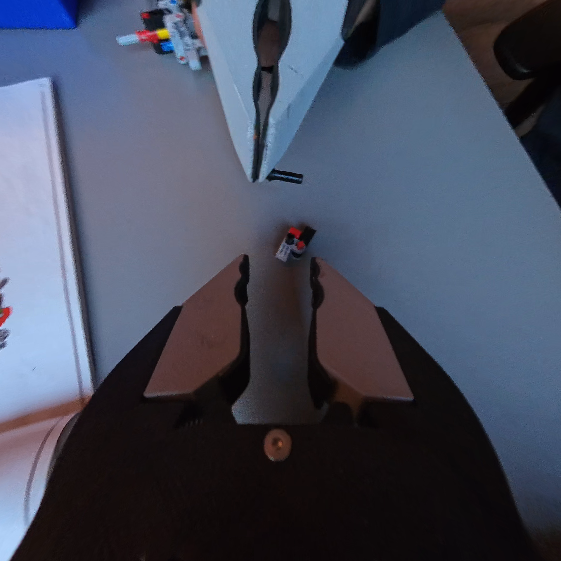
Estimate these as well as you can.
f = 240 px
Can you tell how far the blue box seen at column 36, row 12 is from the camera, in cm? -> about 19.3 cm
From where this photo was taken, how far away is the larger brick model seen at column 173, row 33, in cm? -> about 18.2 cm
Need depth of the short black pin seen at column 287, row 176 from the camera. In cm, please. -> about 13.1 cm
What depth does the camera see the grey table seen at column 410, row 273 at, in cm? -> about 17.4 cm
